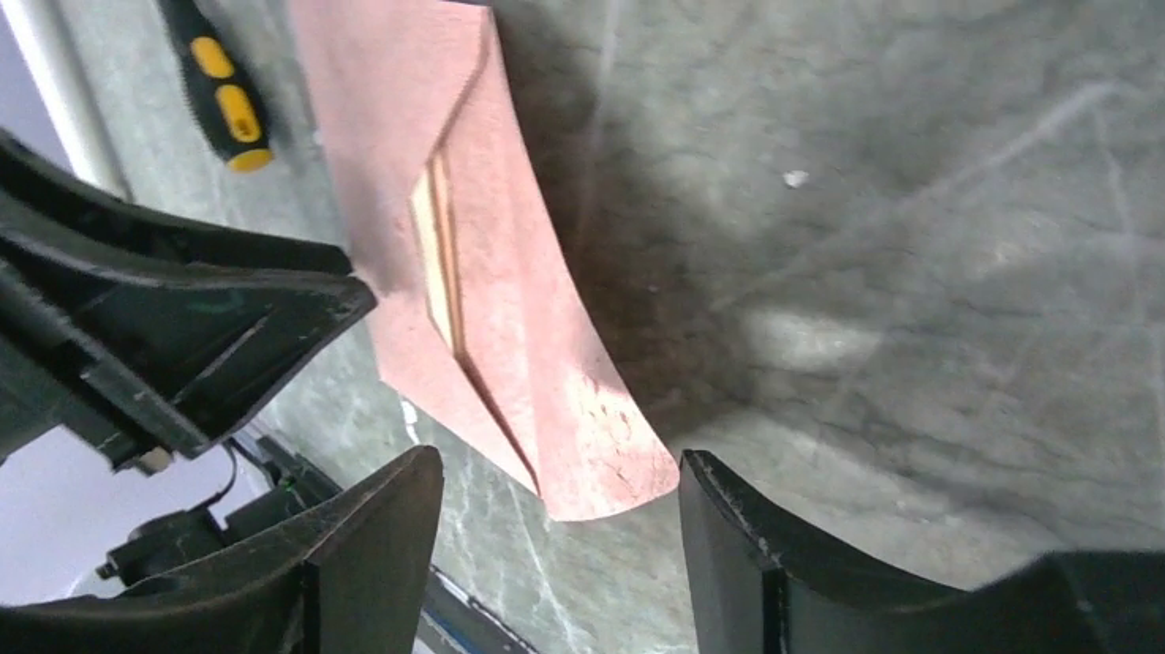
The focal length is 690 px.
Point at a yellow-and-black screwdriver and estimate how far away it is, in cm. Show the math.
Pixel: (228, 111)
Edge pixels: (186, 94), (243, 69)
Size in pixels = sqrt((243 - 186)^2 + (94 - 69)^2) = 62 px
Real size ≈ 2.4 cm
Depth = focal length * real size / size in pixels = 690 * 2.4 / 62 = 26.7 cm
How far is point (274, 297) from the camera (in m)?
0.241
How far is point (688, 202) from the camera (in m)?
0.145
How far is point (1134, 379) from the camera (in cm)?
10.0
